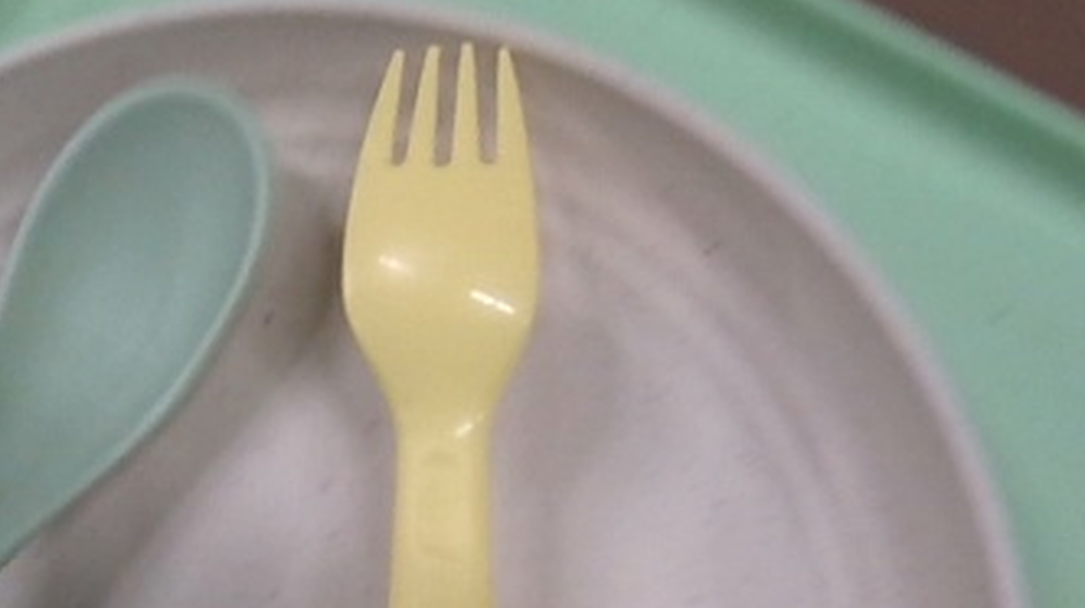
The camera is 18.9 cm above the table.
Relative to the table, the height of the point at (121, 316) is 2.0 cm.
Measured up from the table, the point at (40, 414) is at 2.0 cm.
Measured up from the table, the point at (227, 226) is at 2.4 cm.
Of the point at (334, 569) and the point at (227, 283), the point at (227, 283) is higher.
